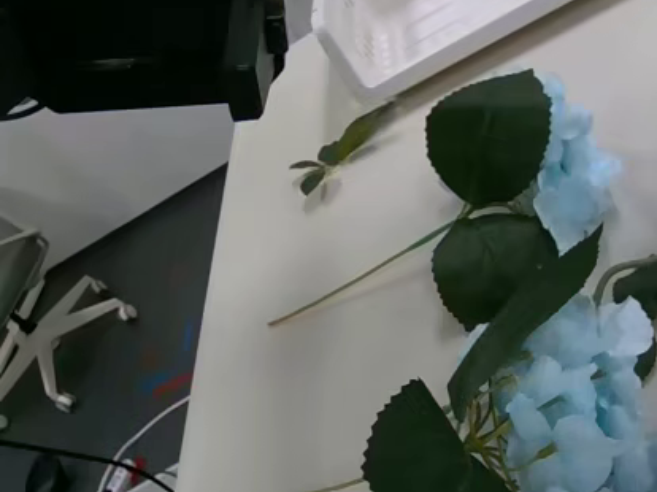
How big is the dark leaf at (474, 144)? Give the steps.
True span ≈ 8.6 cm
Endpoints: (428, 154), (548, 130)
Span in pixels = √((548 − 428)² + (154 − 130)²) = 122 px
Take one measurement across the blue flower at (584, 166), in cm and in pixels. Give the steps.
True span ≈ 5.1 cm
Endpoints: (544, 164), (620, 169)
Span in pixels = √((620 − 544)² + (169 − 164)²) = 76 px
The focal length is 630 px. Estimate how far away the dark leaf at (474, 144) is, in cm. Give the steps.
Depth = focal length × true span ÷ span in pixels = 630 × 8.6 ÷ 122 = 44.4 cm
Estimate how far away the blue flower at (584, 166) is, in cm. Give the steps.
Depth = focal length × true span ÷ span in pixels = 630 × 5.1 ÷ 76 = 42.3 cm
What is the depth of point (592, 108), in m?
0.52
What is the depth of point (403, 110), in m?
0.69
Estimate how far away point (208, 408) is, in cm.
53.2
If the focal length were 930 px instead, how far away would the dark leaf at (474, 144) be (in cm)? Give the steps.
Depth = focal length × true span ÷ span in pixels = 930 × 8.6 ÷ 122 = 65.6 cm
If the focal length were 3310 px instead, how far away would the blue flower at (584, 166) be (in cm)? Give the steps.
Depth = focal length × true span ÷ span in pixels = 3310 × 5.1 ÷ 76 = 222.1 cm
